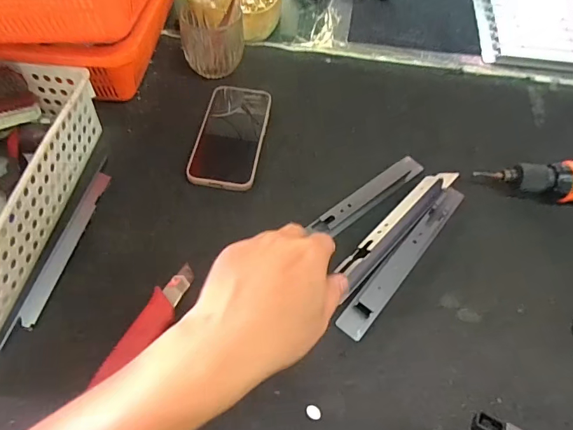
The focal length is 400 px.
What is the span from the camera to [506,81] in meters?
0.583

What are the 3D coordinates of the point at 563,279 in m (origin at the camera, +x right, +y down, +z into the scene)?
(0.275, 0.065, 0.420)

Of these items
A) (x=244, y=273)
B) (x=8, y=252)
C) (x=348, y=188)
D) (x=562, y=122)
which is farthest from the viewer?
(x=562, y=122)

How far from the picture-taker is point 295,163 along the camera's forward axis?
49.9cm

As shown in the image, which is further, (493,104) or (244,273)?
(493,104)

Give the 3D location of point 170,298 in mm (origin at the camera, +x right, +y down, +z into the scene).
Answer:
(-112, 79, 370)

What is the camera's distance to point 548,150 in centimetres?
52.0

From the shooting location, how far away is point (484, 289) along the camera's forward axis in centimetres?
41.0

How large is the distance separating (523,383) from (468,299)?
8.2 centimetres

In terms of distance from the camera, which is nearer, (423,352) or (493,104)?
(423,352)

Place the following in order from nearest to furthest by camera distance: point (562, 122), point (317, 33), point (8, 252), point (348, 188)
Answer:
1. point (8, 252)
2. point (348, 188)
3. point (562, 122)
4. point (317, 33)

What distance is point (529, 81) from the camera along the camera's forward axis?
586 mm

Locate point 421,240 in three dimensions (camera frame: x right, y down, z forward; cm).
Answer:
(13.7, 2.6, 41.9)

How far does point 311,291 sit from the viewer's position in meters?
0.265

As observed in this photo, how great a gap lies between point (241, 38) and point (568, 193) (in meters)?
0.426

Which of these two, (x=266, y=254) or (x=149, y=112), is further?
(x=149, y=112)

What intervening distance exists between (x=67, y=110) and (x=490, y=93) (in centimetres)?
53.8

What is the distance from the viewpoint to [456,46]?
62.7 cm

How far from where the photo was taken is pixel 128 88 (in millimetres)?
495

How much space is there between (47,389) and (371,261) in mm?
317

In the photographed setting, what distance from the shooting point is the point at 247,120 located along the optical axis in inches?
19.48

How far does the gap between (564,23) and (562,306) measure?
1.554 feet

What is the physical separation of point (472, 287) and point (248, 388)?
0.904 feet
